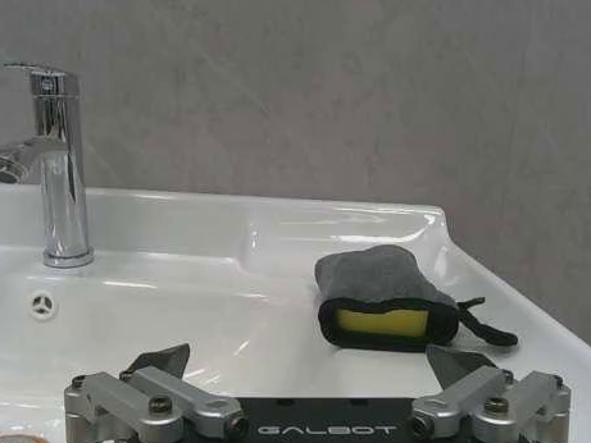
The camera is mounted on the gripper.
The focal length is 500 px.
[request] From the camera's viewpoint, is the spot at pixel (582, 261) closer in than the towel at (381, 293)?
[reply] no
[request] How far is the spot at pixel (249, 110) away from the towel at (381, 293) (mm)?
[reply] about 291mm
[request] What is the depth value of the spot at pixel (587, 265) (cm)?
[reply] about 60.3cm
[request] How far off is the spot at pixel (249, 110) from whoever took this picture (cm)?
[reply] about 55.6cm
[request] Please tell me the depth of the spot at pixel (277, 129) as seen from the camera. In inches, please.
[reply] about 22.1in
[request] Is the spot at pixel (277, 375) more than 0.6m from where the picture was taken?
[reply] no
